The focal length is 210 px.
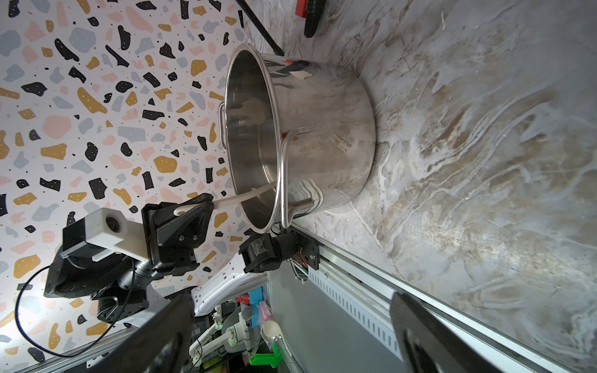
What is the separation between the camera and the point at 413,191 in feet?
0.909

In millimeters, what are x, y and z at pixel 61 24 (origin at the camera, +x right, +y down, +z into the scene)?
(-609, -392, 545)

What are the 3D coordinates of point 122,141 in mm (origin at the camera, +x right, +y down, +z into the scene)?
(-523, -123, 634)

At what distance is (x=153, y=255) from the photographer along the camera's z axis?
10.66 inches

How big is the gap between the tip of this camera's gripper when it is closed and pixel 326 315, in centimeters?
49.0

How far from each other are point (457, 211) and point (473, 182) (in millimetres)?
35

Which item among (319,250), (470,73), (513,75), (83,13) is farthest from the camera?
(83,13)

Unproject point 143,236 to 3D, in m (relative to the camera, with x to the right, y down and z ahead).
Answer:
(-0.207, 0.066, 0.286)

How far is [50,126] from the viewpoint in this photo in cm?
56.0

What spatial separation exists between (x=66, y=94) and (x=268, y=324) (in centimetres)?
94.7

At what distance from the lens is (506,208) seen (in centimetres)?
20.0

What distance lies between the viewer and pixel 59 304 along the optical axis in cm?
59.5

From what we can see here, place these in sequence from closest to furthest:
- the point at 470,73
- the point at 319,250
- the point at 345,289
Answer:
1. the point at 470,73
2. the point at 345,289
3. the point at 319,250

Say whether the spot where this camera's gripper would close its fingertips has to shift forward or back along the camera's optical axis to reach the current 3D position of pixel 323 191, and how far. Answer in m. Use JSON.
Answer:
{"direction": "forward", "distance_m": 0.198}

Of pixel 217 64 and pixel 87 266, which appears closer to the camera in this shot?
pixel 87 266

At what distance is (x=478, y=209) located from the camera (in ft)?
0.719

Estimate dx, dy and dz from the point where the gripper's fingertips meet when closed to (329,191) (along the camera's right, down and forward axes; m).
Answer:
(0.051, -0.042, 0.206)

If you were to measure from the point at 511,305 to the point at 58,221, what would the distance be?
957 mm

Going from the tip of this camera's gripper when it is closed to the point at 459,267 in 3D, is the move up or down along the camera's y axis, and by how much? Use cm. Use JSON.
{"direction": "down", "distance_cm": 3.9}

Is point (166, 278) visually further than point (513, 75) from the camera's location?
Yes

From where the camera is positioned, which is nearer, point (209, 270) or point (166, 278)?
point (166, 278)

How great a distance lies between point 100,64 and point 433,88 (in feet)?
2.696

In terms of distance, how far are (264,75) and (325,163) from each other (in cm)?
12.1

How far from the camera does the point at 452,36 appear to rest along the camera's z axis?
0.710 feet

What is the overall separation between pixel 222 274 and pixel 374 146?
450 mm

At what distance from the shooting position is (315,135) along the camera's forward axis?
0.826 feet

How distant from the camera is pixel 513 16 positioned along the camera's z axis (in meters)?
0.178
